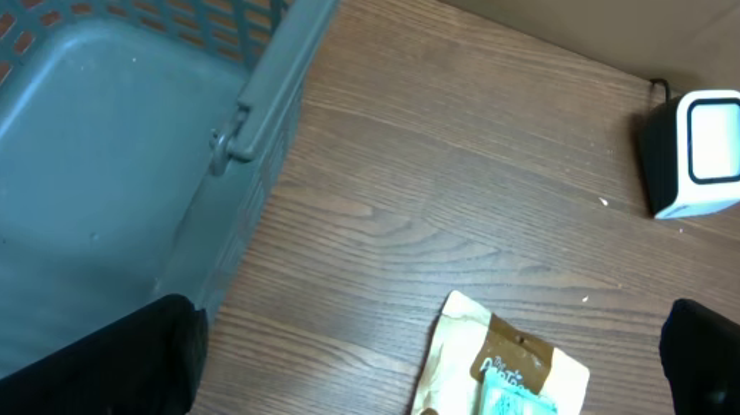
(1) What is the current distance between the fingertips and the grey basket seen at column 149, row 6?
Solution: 406 mm.
